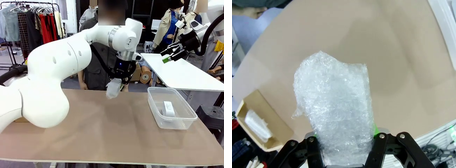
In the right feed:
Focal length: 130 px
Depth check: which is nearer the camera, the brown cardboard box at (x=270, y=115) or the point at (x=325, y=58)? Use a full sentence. Of the point at (x=325, y=58) and the brown cardboard box at (x=270, y=115), the one nearer the lens is the point at (x=325, y=58).
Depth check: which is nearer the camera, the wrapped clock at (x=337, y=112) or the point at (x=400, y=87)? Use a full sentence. Of the point at (x=400, y=87) and the wrapped clock at (x=337, y=112), the one nearer the lens is the wrapped clock at (x=337, y=112).
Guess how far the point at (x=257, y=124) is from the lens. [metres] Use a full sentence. The camera is separated from the point at (x=257, y=124) by 0.446 m.
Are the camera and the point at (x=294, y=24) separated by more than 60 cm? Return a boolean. false
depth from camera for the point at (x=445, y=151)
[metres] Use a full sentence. The point at (x=445, y=151) lies at roughly 0.552 m from the camera.
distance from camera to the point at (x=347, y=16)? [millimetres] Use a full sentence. The distance from the camera to the point at (x=347, y=16) is 279 mm.
